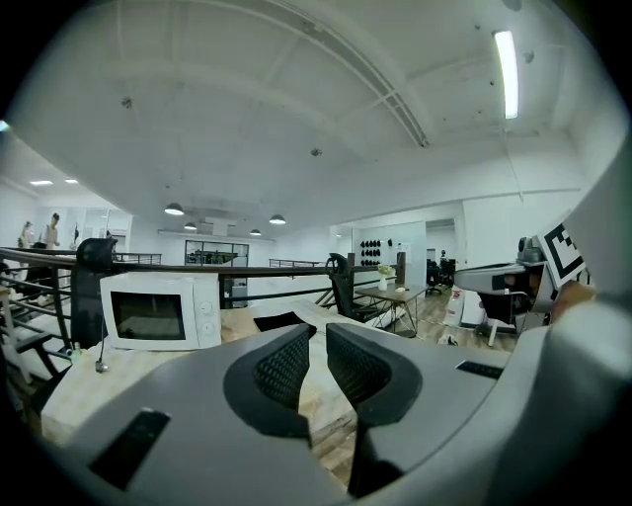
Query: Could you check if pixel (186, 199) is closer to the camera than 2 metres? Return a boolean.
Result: false
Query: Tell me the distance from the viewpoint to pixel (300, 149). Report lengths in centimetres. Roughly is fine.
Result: roughly 283 centimetres
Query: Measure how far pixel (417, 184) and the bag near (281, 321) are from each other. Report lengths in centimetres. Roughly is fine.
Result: roughly 330 centimetres
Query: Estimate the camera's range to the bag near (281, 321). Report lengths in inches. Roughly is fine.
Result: roughly 29 inches
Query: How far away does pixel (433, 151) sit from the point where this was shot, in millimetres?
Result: roughly 2261 millimetres
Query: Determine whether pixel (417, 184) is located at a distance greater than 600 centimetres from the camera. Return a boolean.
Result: false
